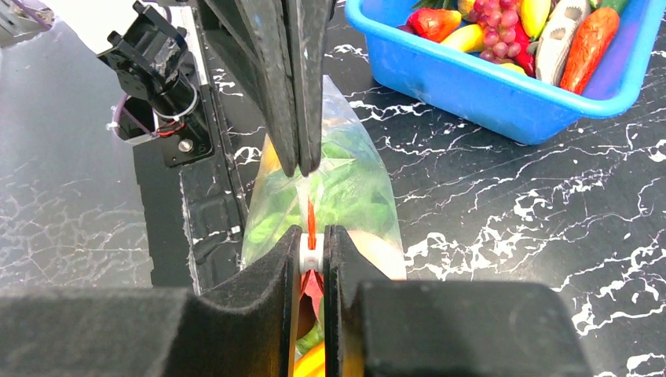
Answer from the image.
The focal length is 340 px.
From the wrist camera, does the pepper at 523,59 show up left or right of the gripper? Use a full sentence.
The pepper at 523,59 is positioned to the gripper's right.

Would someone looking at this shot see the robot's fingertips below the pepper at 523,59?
Yes.

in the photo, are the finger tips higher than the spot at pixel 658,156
No.

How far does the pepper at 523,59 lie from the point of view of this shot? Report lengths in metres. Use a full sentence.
The pepper at 523,59 sits 0.435 m from the camera.

